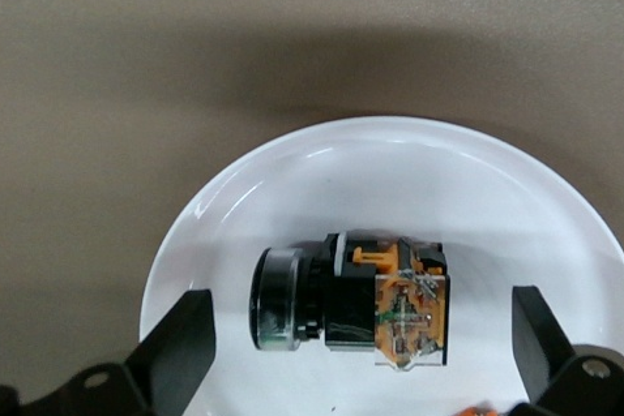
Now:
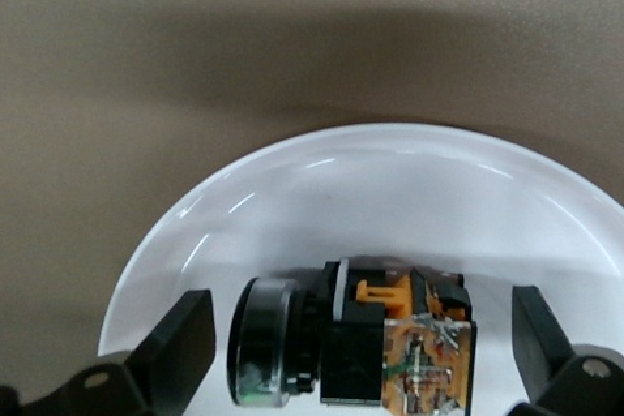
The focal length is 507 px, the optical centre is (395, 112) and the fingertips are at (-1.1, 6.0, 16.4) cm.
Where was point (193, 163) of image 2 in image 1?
[213, 155]
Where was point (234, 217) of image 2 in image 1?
[250, 198]
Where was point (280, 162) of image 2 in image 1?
[287, 152]
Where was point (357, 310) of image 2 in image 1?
[353, 269]
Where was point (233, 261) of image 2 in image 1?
[251, 234]
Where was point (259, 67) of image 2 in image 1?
[269, 74]
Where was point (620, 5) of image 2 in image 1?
[563, 19]
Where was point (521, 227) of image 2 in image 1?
[491, 204]
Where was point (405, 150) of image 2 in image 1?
[394, 140]
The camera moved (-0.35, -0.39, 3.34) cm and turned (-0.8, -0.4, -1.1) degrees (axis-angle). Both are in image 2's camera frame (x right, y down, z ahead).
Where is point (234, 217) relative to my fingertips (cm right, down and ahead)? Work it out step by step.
Match in image 1: (250, 198)
Lens distortion: small
Corrected for the turn = (250, 198) rotated by (0.8, 0.4, 1.1) degrees = (253, 188)
Shift in y = 188 - 217 = -29 px
Pixels from centre = 188 - 112 = 76 px
Depth = (focal length * move down - pixels from centre * move ahead) / shift = (507 * (-0.39) - 76 * 3.34) / (-29) = (-197.73 - 253.84) / (-29) = -451.57 / (-29) = 15.6 cm
Right of the camera = (x - centre x) * depth / focal length = (234 - 395) * 15.6 / 507 = -5.0 cm
Down from the camera = (y - centre y) * depth / focal length = (217 - 112) * 15.6 / 507 = 3.2 cm
Offset = (right, down, depth) - fingertips = (-5.0, 3.2, 15.6) - (-1.1, 6.0, 16.4) = (-3.9, -2.8, -0.8) cm
Between the fingers? no
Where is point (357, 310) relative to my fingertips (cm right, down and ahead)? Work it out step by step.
Match in image 1: (353, 269)
Lens distortion: small
Corrected for the turn = (353, 269) rotated by (0.8, 0.4, 1.1) degrees = (354, 260)
Shift in y = 260 - 310 = -50 px
Pixels from centre = 260 - 112 = 148 px
Depth = (focal length * move down - pixels from centre * move ahead) / shift = (507 * (-0.39) - 148 * 3.34) / (-50) = (-197.73 - 494.32) / (-50) = -692.05 / (-50) = 13.8 cm
Right of the camera = (x - centre x) * depth / focal length = (357 - 395) * 13.8 / 507 = -1.0 cm
Down from the camera = (y - centre y) * depth / focal length = (310 - 112) * 13.8 / 507 = 5.4 cm
Offset = (right, down, depth) - fingertips = (-1.0, 5.4, 13.8) - (-1.1, 6.0, 16.4) = (0.1, -0.6, -2.6) cm
Between the fingers? yes
